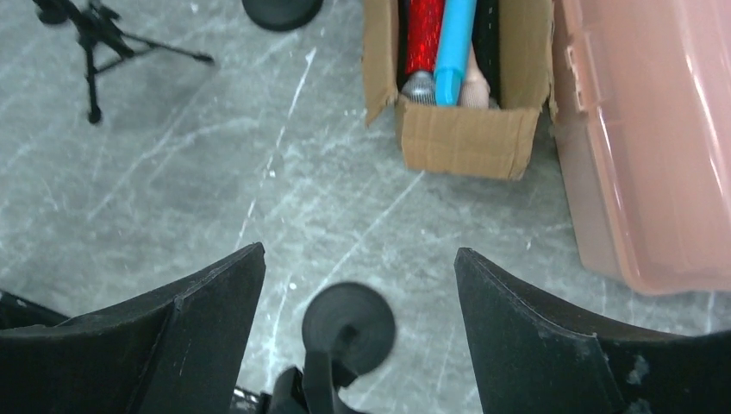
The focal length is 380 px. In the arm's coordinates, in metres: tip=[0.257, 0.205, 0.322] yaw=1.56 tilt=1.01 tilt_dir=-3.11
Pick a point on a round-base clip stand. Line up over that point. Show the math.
Round-base clip stand: pixel (349, 328)
Where the gripper would land: (386, 256)
Error right in the image: about -0.042 m
Error up in the image: about -0.082 m
Image right, in the arm's axes = (cos(yaw), sin(yaw)) = (cos(1.56), sin(1.56)) = (0.011, 1.000)
Image up, in the arm's axes = (-sin(yaw), cos(yaw)) = (-1.000, 0.011)
Move = error right * image right + error up * image up = -0.042 * (0.011, 1.000) + (-0.082) * (-1.000, 0.011) = (0.082, -0.043) m
Target = tip + move = (0.257, 0.205) + (0.082, -0.043) = (0.339, 0.162) m
Length of the move = sqrt(0.082^2 + (-0.043)^2) = 0.093 m
Lined up to begin with (within 0.02 m)? 0.093 >= 0.02, so no
